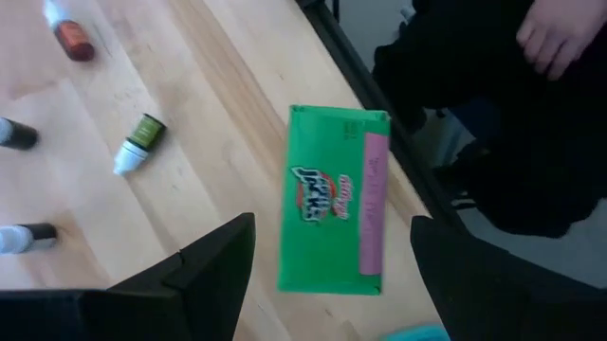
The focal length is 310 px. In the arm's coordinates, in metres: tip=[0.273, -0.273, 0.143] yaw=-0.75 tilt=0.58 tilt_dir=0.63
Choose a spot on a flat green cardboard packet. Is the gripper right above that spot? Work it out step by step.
Flat green cardboard packet: pixel (334, 200)
Where the gripper would land: (331, 227)
Error right in the picture ≈ 0.002 m
Error up in the picture ≈ 0.010 m
Picture right, in the arm's axes = (cos(yaw), sin(yaw)) = (cos(-0.75), sin(-0.75)) = (0.732, -0.682)
Picture up, in the arm's axes = (-sin(yaw), cos(yaw)) = (0.682, 0.732)
Move = error right × picture right + error up × picture up = 0.002 × (0.732, -0.682) + 0.010 × (0.682, 0.732) = (0.008, 0.006) m
Goal = tip + move = (0.273, -0.273) + (0.008, 0.006) = (0.281, -0.267) m
Distance to move = √(0.008² + 0.006²) = 0.010 m
Lined up (within 0.02 m)? 0.010 < 0.02, so yes
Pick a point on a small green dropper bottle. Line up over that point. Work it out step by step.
Small green dropper bottle: pixel (138, 141)
Where the gripper would land: (331, 227)
Error right in the picture ≈ -0.115 m
Error up in the picture ≈ 0.064 m
Picture right, in the arm's axes = (cos(yaw), sin(yaw)) = (cos(-0.75), sin(-0.75)) = (0.732, -0.682)
Picture up, in the arm's axes = (-sin(yaw), cos(yaw)) = (0.682, 0.732)
Move = error right × picture right + error up × picture up = -0.115 × (0.732, -0.682) + 0.064 × (0.682, 0.732) = (-0.041, 0.125) m
Goal = tip + move = (0.273, -0.273) + (-0.041, 0.125) = (0.232, -0.148) m
Distance to move = √((-0.041)² + 0.125²) = 0.132 m
Lined up before the move (within 0.02 m)? 0.132 ≥ 0.02, so no
